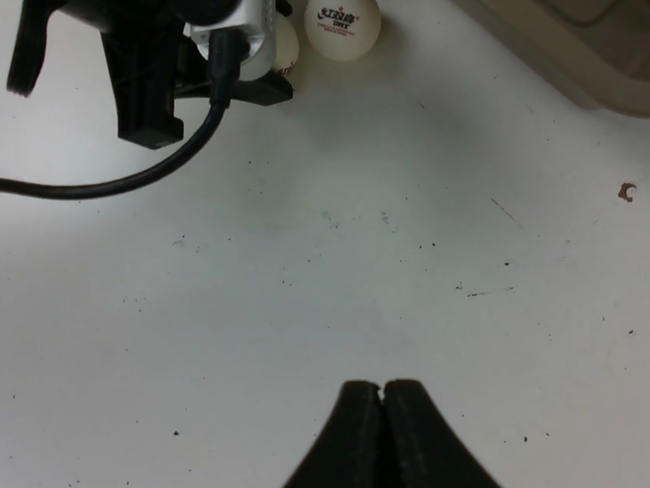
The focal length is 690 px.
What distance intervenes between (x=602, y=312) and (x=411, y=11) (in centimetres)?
19.4

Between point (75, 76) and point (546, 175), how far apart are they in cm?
26.7

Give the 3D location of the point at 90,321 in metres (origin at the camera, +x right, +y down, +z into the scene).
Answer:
(-0.124, 0.041, 0.377)

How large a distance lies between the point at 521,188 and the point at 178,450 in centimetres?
22.5

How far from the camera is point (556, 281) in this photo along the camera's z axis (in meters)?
0.355

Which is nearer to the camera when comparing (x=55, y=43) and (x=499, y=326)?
(x=499, y=326)

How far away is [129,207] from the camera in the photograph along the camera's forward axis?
15.17 inches

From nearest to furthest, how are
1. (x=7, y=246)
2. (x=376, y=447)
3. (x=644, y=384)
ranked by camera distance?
(x=376, y=447) < (x=644, y=384) < (x=7, y=246)

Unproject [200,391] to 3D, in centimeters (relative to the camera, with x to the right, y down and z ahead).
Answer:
(-6.5, 7.7, 36.4)

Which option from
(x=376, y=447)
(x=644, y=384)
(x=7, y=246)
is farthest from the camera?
(x=7, y=246)

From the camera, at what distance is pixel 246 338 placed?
36.6cm

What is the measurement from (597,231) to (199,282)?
21.1cm

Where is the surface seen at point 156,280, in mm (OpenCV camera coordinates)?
(-90, 20, 377)

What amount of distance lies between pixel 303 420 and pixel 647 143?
0.760 feet

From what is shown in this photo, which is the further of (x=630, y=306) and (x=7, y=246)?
(x=7, y=246)

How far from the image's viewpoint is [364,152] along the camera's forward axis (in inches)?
14.84

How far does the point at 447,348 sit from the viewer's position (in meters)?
0.354

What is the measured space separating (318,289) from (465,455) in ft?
0.914

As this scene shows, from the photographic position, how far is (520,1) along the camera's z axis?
28.8 centimetres

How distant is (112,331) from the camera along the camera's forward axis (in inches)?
14.74

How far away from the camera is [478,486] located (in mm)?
81

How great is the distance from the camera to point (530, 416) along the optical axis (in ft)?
1.130
